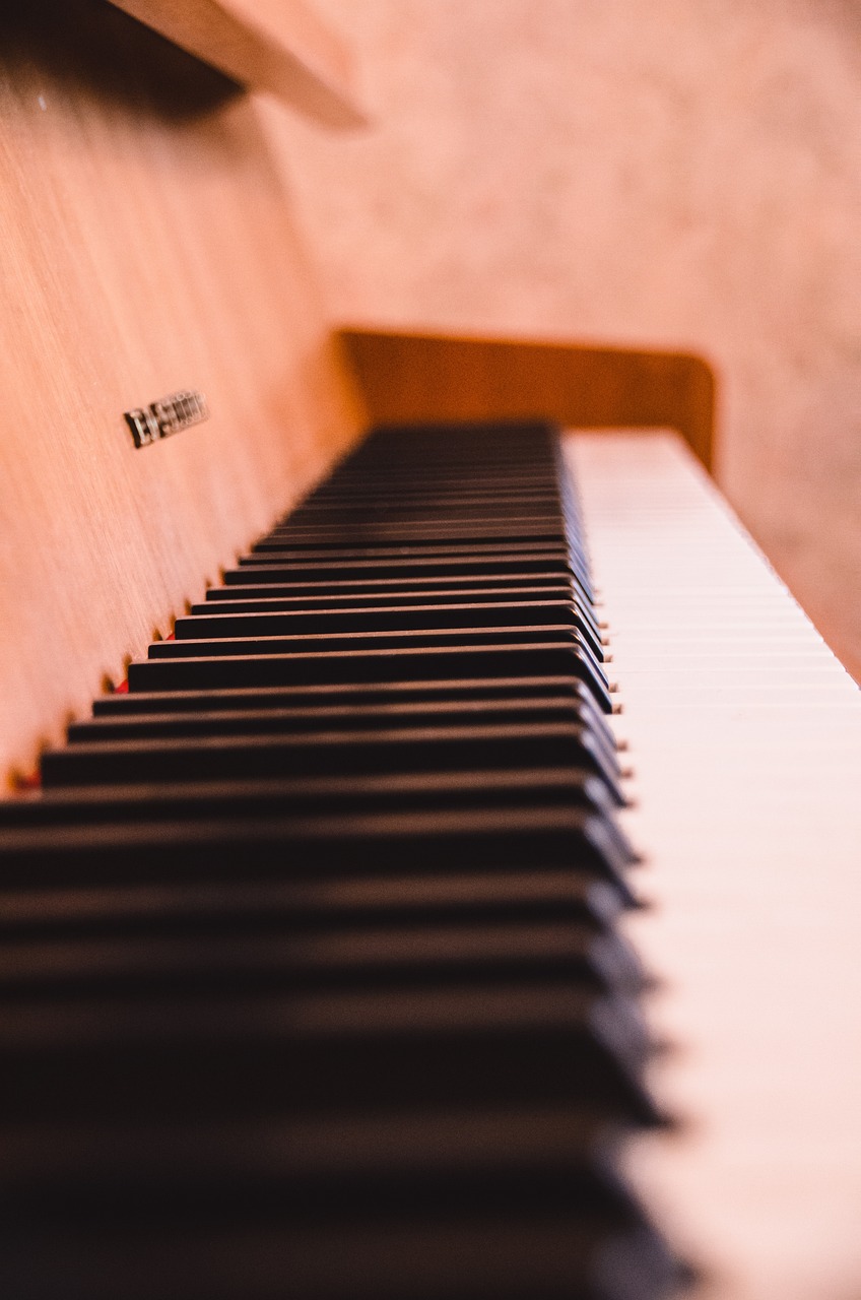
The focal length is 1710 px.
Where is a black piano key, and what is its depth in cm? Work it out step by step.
Pixel: (327, 753)
Edges: (42, 765), (600, 745)
Size in pixels = sqrt((600 - 42)^2 + (765 - 745)^2) = 558 px
True size ≈ 9.6 cm
Depth = focal length * true size / size in pixels = 1710 * 9.6 / 558 = 29.4 cm
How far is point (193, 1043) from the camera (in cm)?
23.8
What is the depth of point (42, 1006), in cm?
24.6
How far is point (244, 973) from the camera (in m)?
0.248
